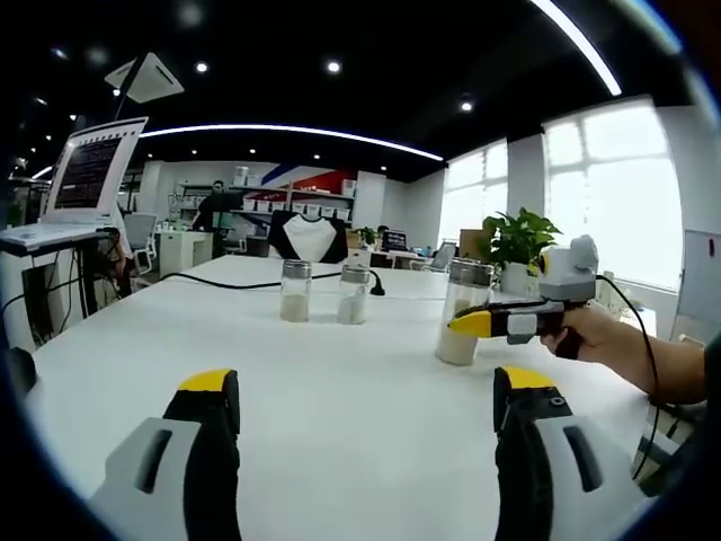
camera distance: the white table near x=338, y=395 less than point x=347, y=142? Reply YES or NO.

YES

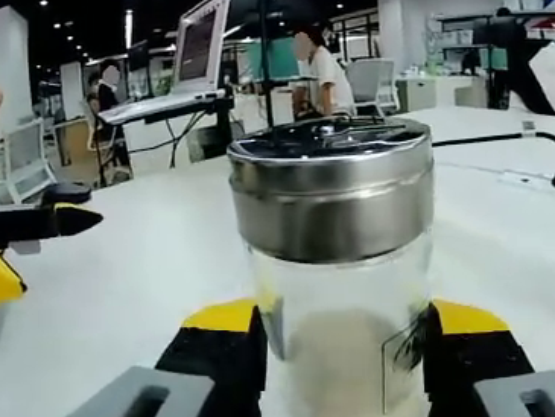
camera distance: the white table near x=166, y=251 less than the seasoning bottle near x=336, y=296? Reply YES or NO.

NO

